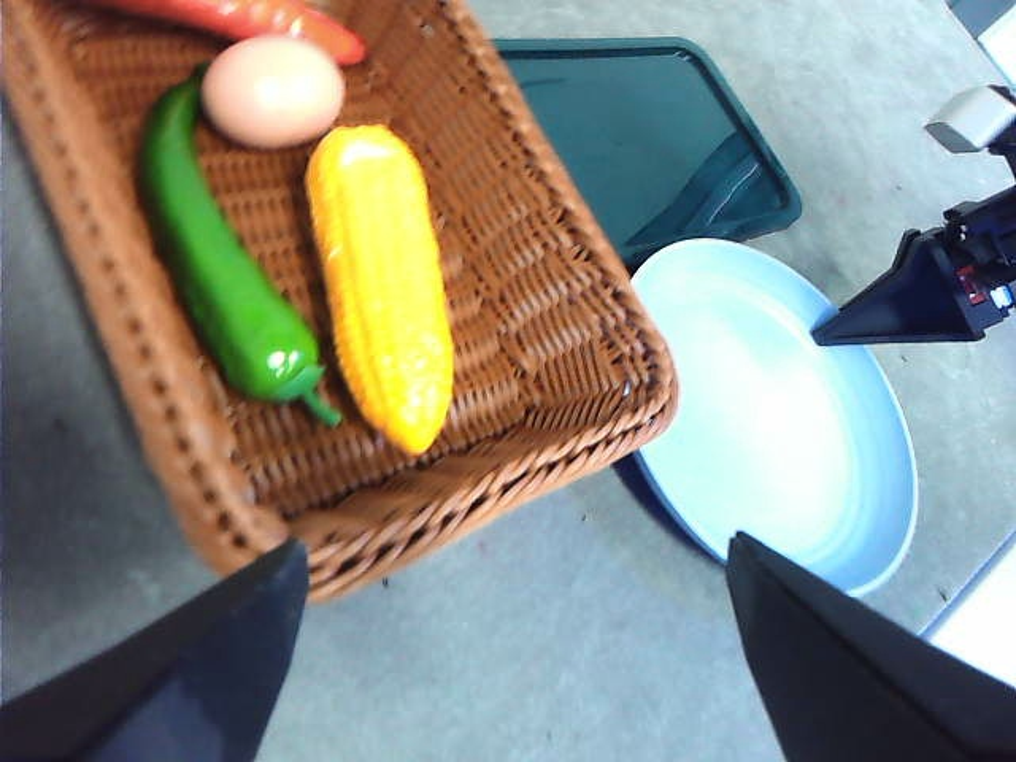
**Reading the image line by line, starting at the top like a page of text, which of the corn or the green pepper @ (262, 345) comes later?
Options: the green pepper | the corn**
the green pepper

**Suppose the gripper picks items starting from the bottom of the frame and working up. Which of the green pepper @ (262, 345) or the corn does it pick second?
Options: the corn | the green pepper**
the corn

**Pushed sideways the short way to the frame's border, which border does the green pepper @ (262, 345) hit, left or right?
Options: right | left**
left

